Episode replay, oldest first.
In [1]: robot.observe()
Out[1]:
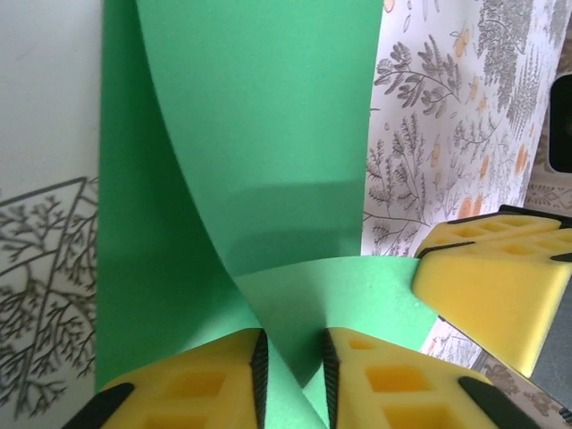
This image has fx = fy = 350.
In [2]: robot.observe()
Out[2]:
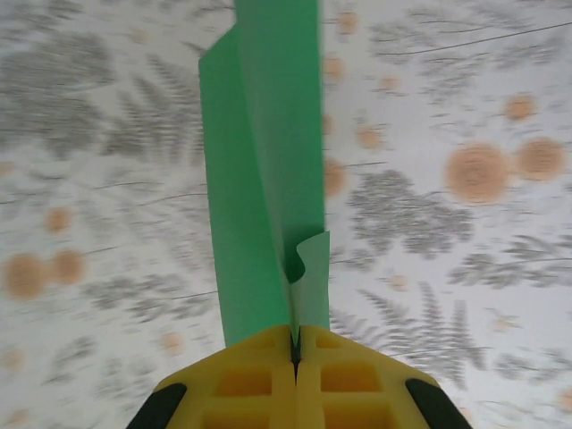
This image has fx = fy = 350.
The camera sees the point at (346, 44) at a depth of 0.25 m.
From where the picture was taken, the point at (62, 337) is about 0.28 m away.
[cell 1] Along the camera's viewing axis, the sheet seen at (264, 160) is 0.09 m out.
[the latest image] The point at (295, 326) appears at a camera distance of 0.09 m.
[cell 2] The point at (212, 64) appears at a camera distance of 0.27 m.
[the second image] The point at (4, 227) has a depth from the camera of 0.29 m.
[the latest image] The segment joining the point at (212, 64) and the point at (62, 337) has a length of 0.25 m.
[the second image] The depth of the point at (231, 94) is 0.26 m.
